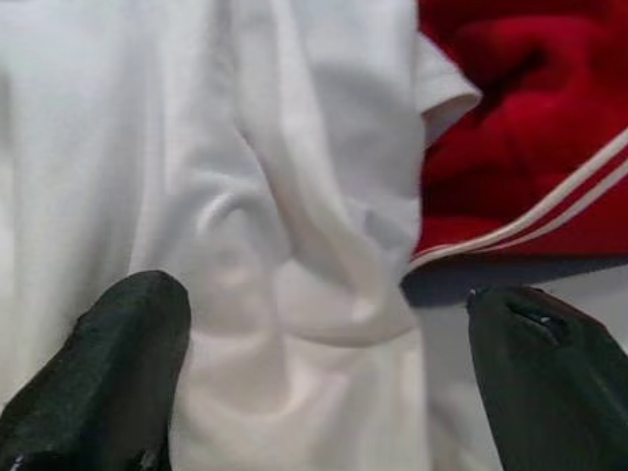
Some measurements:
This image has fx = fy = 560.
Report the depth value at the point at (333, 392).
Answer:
It's roughly 11 cm from the lens.
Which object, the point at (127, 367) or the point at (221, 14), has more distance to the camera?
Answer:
Farther: the point at (221, 14)
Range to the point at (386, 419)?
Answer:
That's 11 cm.
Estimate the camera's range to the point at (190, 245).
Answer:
It's about 11 cm away.
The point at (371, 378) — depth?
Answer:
Its depth is about 12 cm.
